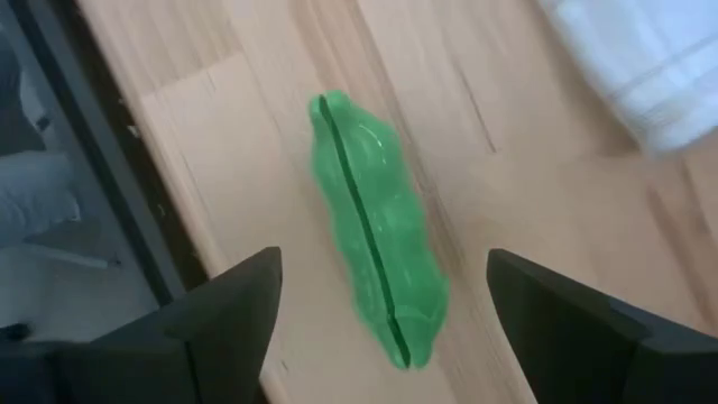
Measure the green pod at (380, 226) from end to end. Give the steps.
Actual span ~ 9.0 cm
Edge pixels: (338, 91), (423, 365)
Span in the image = sqrt((423 - 338)**2 + (365 - 91)**2) = 287 px
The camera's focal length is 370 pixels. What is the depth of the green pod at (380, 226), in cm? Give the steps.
Distance = focal length * actual span / span in the image = 370 * 9.0 / 287 = 11.6 cm
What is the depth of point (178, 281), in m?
0.140
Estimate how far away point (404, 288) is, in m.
0.111
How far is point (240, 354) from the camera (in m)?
0.074
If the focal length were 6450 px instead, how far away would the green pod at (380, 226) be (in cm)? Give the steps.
Distance = focal length * actual span / span in the image = 6450 * 9.0 / 287 = 202.3 cm
